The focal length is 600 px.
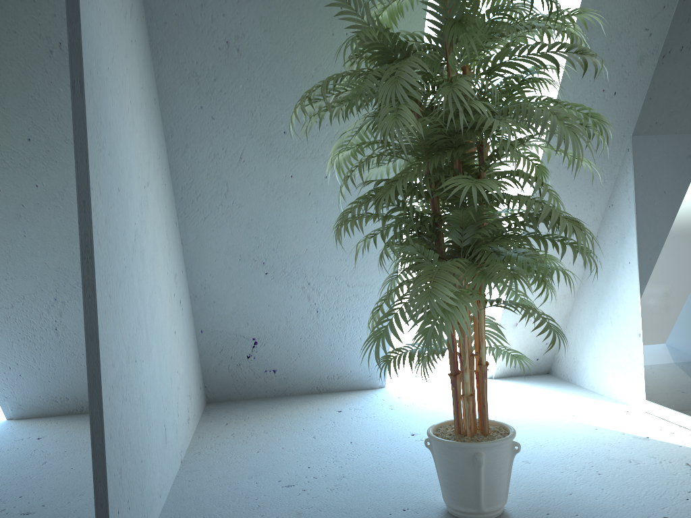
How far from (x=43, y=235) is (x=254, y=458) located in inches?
66.5

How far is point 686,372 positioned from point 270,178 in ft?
6.78

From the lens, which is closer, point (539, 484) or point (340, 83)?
point (340, 83)

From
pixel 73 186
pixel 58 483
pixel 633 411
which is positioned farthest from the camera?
pixel 633 411

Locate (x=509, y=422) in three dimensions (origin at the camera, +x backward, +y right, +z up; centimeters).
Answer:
(-290, 80, -79)

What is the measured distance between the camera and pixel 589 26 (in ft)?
8.49

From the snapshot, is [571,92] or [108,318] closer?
[108,318]

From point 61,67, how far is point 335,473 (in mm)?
1734

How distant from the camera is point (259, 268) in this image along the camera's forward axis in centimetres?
311

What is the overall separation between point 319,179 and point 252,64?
0.62 m

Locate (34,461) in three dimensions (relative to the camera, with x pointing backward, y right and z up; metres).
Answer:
(-1.06, -0.55, -0.36)

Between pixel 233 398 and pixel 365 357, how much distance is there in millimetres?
855

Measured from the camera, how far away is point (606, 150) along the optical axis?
2.98 meters

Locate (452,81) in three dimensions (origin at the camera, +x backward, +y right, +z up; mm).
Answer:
(-1857, 332, 550)

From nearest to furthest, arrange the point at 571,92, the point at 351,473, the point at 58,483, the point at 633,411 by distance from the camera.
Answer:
the point at 58,483 < the point at 351,473 < the point at 571,92 < the point at 633,411

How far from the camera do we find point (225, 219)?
2911 mm

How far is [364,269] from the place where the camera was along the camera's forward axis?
127 inches

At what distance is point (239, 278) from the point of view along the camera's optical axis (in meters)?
3.13

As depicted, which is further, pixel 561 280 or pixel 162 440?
pixel 561 280

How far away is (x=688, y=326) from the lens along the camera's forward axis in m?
2.62

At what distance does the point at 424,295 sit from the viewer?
1.53 metres

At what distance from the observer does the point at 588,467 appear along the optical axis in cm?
227

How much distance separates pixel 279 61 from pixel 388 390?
6.95 ft
